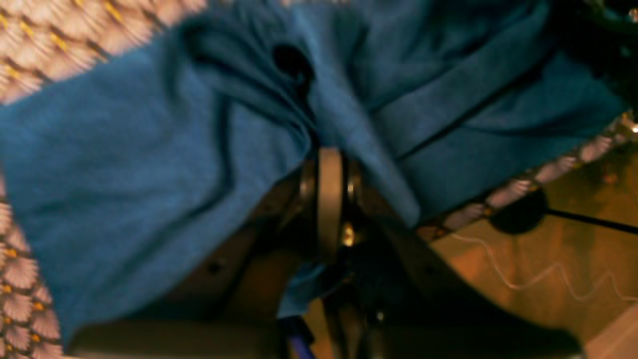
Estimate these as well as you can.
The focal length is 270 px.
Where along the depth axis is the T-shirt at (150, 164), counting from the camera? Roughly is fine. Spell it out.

Sixteen centimetres

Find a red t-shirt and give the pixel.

Red t-shirt not found

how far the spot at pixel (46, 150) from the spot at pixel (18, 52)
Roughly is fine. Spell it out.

Six centimetres

